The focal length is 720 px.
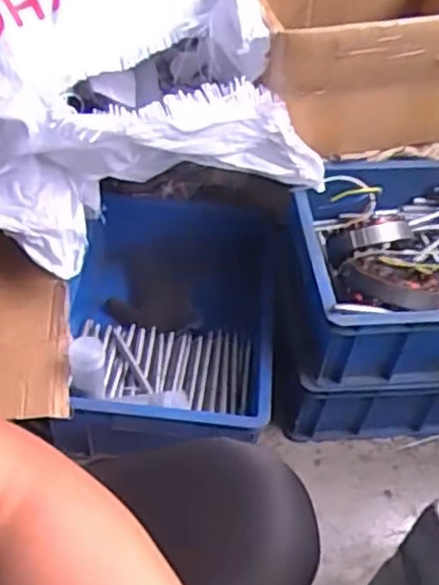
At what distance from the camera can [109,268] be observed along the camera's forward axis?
1186 mm

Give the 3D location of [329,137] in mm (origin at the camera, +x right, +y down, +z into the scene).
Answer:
(158, -224, 1033)

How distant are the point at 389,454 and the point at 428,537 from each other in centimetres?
53.2

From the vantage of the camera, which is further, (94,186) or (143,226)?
(143,226)

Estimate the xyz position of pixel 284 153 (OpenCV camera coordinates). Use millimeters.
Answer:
(85, -183, 944)

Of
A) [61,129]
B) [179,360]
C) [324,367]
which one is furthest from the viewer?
[179,360]

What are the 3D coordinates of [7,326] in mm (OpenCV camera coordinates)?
(-290, 46, 986)

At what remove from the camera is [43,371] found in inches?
36.18

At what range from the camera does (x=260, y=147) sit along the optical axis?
3.063 ft

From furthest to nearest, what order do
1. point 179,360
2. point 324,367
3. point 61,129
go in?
1. point 179,360
2. point 324,367
3. point 61,129

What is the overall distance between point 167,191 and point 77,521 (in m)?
0.814

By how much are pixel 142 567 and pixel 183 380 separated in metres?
0.621

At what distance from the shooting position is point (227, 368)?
106.4cm

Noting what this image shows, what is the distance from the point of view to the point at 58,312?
100.2 centimetres

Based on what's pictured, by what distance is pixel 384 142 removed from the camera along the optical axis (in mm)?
1051

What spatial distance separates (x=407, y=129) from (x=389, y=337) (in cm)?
33.3

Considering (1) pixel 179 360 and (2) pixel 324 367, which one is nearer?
(2) pixel 324 367

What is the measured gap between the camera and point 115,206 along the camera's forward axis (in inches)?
45.80

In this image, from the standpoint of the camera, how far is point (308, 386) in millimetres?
956

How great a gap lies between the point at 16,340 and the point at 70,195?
0.206 metres

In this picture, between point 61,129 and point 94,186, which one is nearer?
point 61,129

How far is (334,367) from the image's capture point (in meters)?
0.929

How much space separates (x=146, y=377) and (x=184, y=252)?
0.247 meters
